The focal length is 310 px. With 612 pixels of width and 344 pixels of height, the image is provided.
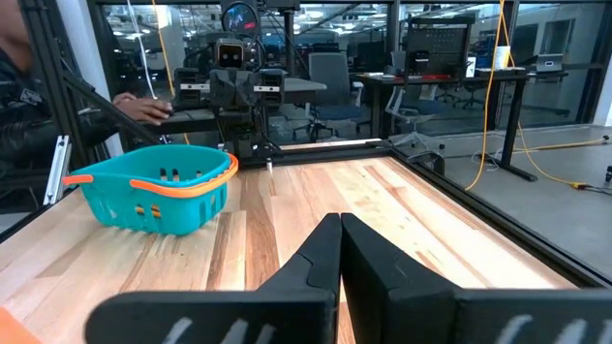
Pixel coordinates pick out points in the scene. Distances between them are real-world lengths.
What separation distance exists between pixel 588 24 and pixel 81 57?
18.504 ft

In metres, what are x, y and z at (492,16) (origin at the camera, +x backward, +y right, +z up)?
(-3.588, 2.173, 1.807)

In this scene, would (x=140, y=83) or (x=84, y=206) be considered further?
(x=140, y=83)

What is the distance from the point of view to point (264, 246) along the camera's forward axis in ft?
1.467

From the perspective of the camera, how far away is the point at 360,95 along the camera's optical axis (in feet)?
11.399

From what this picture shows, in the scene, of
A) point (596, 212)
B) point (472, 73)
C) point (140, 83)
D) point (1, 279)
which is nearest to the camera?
point (1, 279)

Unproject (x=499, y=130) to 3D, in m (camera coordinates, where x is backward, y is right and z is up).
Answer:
(-3.940, 2.468, 0.532)

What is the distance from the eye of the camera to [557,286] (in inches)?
13.83

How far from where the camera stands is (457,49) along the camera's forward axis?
2.568 m

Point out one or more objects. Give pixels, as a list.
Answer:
- person (20, 84)

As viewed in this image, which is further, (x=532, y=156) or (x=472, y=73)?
(x=532, y=156)

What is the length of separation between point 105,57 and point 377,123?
9.283 feet

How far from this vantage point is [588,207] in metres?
2.349

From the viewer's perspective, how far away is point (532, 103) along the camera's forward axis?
13.781ft

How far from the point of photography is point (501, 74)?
2.911 metres

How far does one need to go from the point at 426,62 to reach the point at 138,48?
2.770 m

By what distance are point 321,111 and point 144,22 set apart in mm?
1962

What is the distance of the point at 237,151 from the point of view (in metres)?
0.750
